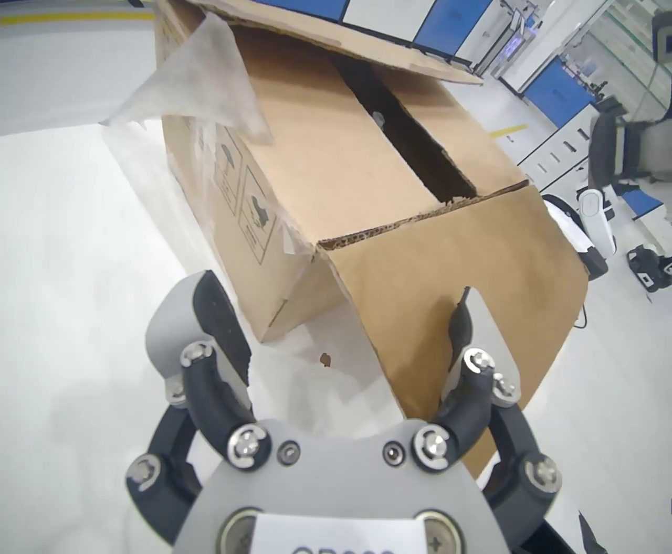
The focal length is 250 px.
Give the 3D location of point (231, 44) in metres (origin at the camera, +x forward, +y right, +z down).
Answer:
(0.113, -0.053, -0.112)

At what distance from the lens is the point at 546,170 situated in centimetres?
239.1

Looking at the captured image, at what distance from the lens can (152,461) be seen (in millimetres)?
65

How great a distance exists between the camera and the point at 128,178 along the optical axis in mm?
251

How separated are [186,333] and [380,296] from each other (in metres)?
0.076

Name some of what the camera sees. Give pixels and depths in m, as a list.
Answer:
- box (341,157): 0.142 m

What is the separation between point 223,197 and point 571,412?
2081 mm

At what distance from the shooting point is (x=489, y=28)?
12.123ft

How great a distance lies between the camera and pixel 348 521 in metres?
0.049

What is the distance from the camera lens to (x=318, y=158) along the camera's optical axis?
0.442ft

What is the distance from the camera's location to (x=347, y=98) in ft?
0.582

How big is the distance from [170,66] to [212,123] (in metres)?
0.042

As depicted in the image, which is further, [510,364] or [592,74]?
[592,74]

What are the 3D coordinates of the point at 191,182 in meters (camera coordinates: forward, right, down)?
(0.220, -0.135, -0.086)

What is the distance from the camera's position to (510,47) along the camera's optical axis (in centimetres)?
426.5

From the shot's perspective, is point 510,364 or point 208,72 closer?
point 510,364

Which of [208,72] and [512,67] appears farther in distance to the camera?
[512,67]

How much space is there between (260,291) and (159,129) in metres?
0.275
